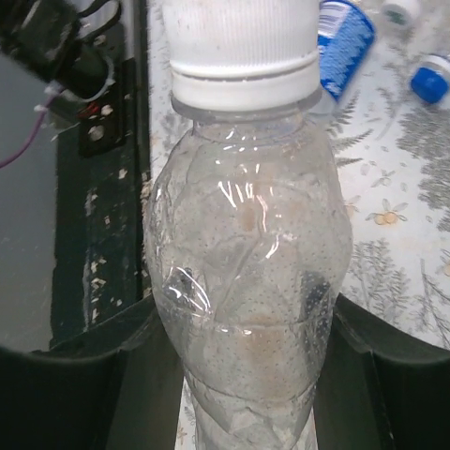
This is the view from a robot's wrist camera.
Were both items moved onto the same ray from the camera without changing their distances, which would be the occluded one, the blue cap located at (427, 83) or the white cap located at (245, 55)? The blue cap
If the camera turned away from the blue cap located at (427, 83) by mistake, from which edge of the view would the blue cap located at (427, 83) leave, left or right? Right
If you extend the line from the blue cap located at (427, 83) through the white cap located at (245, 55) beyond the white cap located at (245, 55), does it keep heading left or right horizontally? Left
